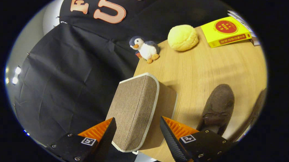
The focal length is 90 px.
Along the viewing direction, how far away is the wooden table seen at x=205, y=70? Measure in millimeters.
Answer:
The camera is 300 mm from the wooden table seen at x=205, y=70.
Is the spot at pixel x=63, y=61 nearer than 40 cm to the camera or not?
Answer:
Nope.
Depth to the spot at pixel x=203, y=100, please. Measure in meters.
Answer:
0.256 m or so.
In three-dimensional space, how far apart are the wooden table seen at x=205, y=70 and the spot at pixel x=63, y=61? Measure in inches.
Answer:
I'd say 47.1 in.
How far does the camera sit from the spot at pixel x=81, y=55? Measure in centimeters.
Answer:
Roughly 78.9 cm from the viewpoint.
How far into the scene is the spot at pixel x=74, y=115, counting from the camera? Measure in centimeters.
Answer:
It's roughly 62.1 cm from the lens.
